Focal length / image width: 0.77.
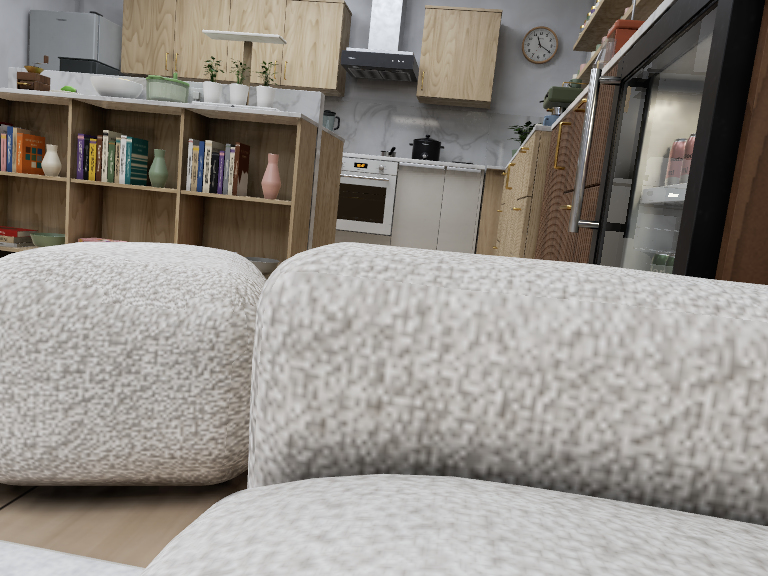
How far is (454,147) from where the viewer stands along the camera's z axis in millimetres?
5276

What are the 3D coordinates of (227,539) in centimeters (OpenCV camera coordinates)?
(-9.5, 15.3, 36.1)

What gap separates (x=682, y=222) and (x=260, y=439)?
1.958 ft

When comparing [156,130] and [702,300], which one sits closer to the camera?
[702,300]

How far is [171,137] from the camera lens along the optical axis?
10.574ft

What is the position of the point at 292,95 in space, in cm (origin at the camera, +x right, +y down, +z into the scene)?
(-48.0, -101.0, 311.4)

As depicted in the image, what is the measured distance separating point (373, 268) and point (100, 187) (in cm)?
323.9

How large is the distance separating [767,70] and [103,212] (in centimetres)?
334.1

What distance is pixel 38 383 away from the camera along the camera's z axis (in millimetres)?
872

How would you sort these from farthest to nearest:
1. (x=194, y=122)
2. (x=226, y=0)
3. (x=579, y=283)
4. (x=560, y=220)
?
(x=226, y=0) > (x=194, y=122) > (x=560, y=220) > (x=579, y=283)

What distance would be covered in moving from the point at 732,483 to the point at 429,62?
16.055 ft

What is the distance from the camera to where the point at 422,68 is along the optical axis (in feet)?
16.15

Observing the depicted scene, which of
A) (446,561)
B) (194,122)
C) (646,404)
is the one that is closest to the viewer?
(446,561)

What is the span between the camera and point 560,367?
459mm

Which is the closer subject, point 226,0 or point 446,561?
point 446,561

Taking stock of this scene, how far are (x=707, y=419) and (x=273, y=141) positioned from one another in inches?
116.33

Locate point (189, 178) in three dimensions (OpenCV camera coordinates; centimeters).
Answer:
(-97.4, -54.8, 297.1)

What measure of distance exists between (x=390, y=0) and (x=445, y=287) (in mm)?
5089

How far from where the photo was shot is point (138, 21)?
5223 mm

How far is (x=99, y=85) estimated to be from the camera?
298.0cm

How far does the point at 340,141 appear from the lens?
12.015 feet

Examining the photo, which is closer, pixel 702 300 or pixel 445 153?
pixel 702 300

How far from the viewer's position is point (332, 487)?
423mm
